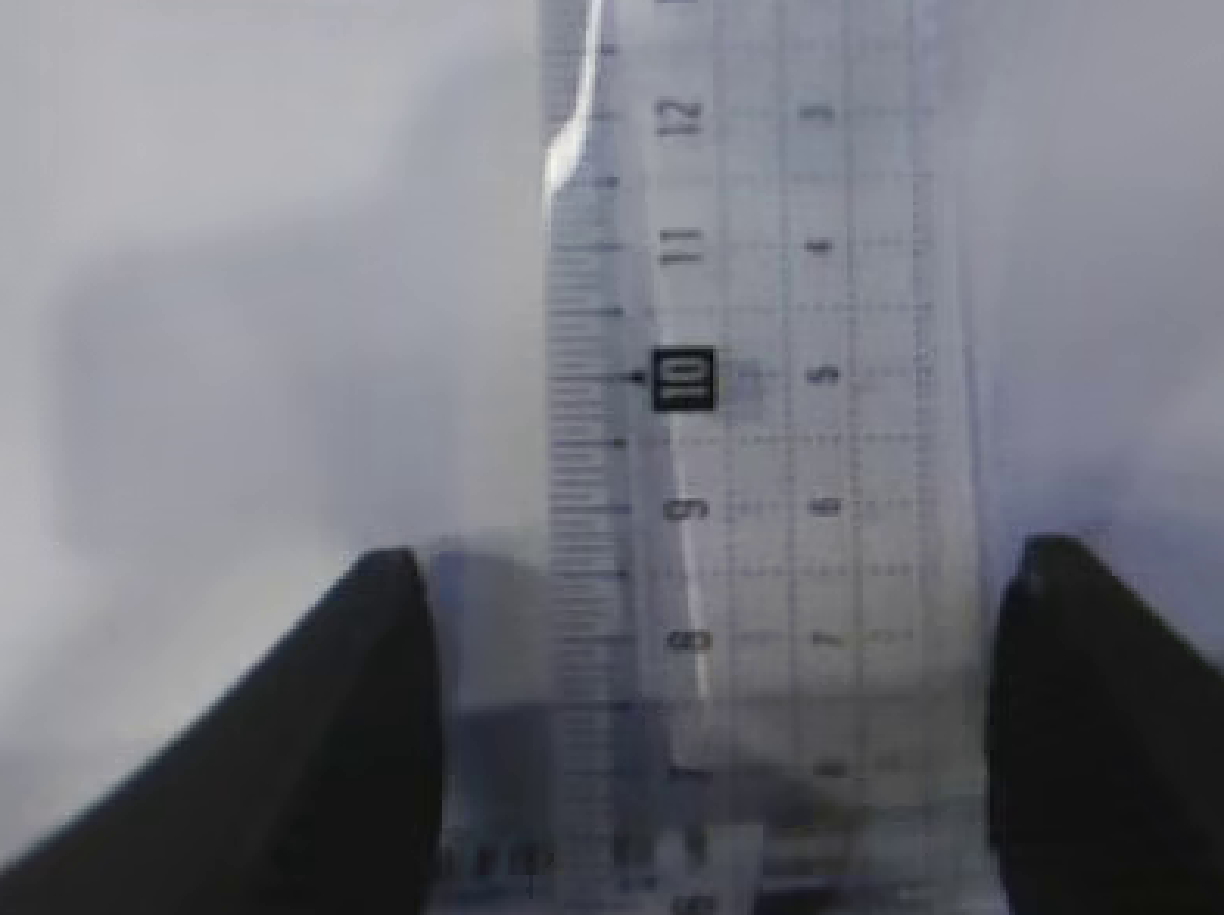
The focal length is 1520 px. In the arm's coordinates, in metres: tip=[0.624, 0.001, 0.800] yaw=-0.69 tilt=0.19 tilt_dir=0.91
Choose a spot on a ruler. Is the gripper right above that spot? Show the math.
Ruler: pixel (758, 427)
Where the gripper would land: (704, 586)
Error right in the image ≈ 0.004 m
Error up in the image ≈ 0.012 m
Image right, in the arm's axes = (cos(yaw), sin(yaw)) = (cos(-0.69), sin(-0.69)) = (0.771, -0.637)
Image up, in the arm's axes = (-sin(yaw), cos(yaw)) = (0.637, 0.771)
Move = error right · image right + error up · image up = 0.004 · (0.771, -0.637) + 0.012 · (0.637, 0.771) = (0.011, 0.007) m
Goal = tip + move = (0.624, 0.001) + (0.011, 0.007) = (0.635, 0.008) m
Distance to move = √(0.011² + 0.007²) = 0.013 m
Lined up (within 0.02 m)? 0.013 < 0.02, so yes
